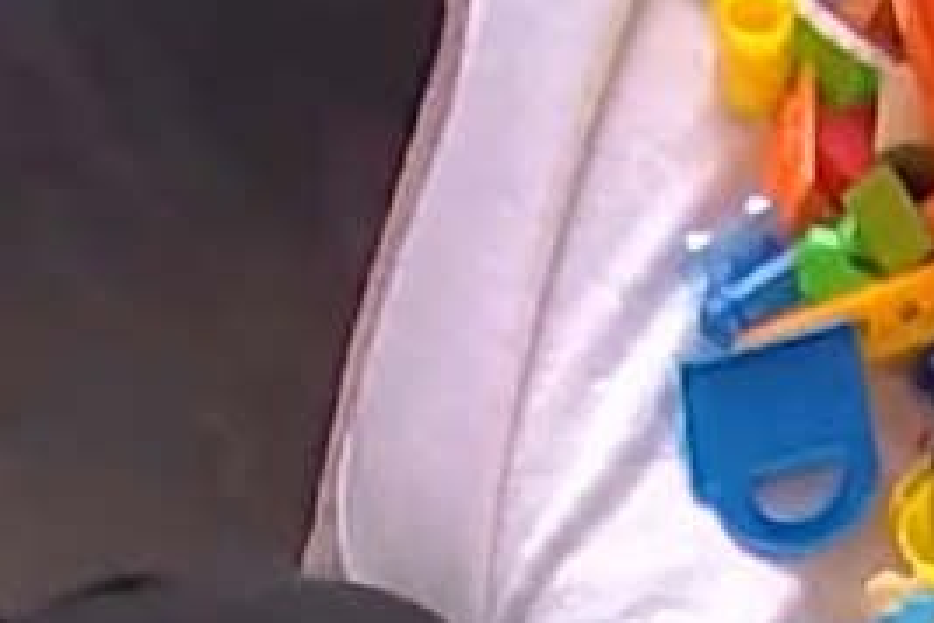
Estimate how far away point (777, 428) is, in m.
0.667
